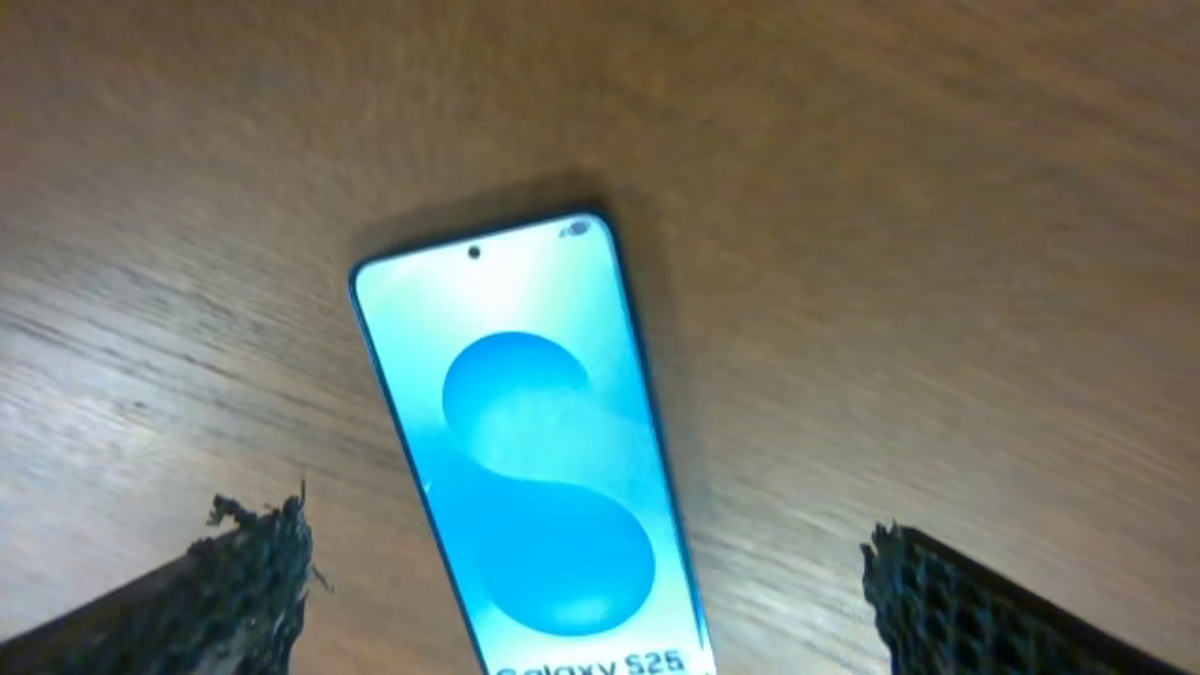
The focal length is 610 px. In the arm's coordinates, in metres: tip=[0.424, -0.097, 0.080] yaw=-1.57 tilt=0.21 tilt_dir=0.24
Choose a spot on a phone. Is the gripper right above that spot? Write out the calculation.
Phone: pixel (497, 325)
Going straight down, the gripper lands at: (612, 385)
Gap right in the image ≈ -0.033 m
Gap up in the image ≈ 0.017 m
Image right, in the arm's axes = (cos(yaw), sin(yaw)) = (cos(-1.57), sin(-1.57)) = (0.001, -1.000)
Image up, in the arm's axes = (-sin(yaw), cos(yaw)) = (1.000, 0.001)
Move = gap right × image right + gap up × image up = -0.033 × (0.001, -1.000) + 0.017 × (1.000, 0.001) = (0.017, 0.033) m
Goal = tip + move = (0.424, -0.097) + (0.017, 0.033) = (0.441, -0.064) m
Distance to move = √(0.017² + 0.033²) = 0.037 m
Lined up (within 0.02 m)? 0.037 ≥ 0.02, so no
